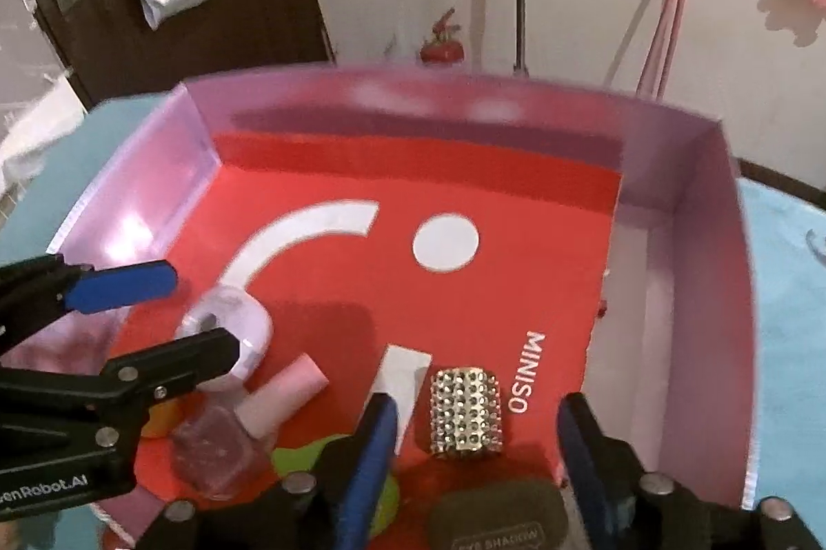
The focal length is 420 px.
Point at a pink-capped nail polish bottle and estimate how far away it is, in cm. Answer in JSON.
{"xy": [234, 432], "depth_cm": 14.2}
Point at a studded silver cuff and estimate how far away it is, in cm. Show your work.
Location: (466, 411)
Edge pixels: (431, 412), (500, 412)
Size in pixels = 500 - 431 = 69 px
True size ~ 2.4 cm
Depth = focal length * true size / size in pixels = 420 * 2.4 / 69 = 14.6 cm
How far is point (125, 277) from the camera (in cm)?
14.3
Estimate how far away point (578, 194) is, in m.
0.194
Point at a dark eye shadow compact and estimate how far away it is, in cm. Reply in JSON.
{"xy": [499, 549], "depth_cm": 11.9}
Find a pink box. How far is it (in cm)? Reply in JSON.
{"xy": [716, 301], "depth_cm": 13.2}
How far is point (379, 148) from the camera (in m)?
0.206
